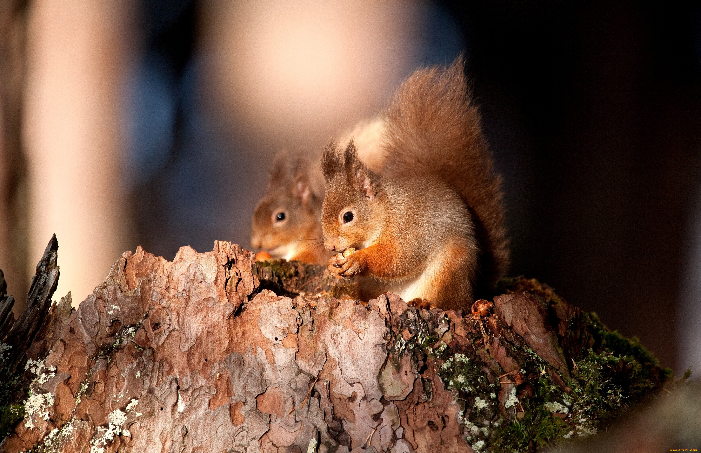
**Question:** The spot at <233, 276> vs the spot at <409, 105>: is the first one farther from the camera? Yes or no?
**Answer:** no

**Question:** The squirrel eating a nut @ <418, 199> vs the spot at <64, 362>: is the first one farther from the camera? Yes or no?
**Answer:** yes

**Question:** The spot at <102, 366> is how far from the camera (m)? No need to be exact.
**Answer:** 0.25 m

